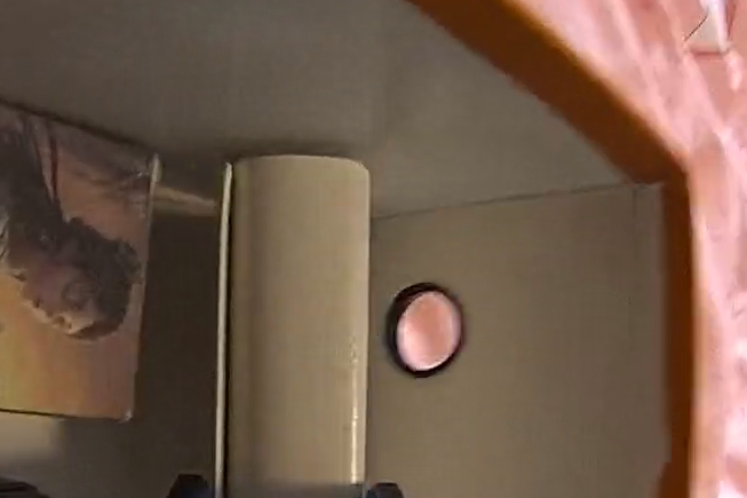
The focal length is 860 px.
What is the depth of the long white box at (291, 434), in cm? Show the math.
Actual span ≈ 2.2 cm
Edges: (224, 433), (366, 437)
Span in pixels = √((366 - 224)² + (437 - 433)²) = 142 px
Distance = focal length × actual span / span in pixels = 860 × 2.2 / 142 = 13.3 cm
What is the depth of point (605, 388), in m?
0.20
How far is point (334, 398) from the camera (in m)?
0.13
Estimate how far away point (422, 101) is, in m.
0.16
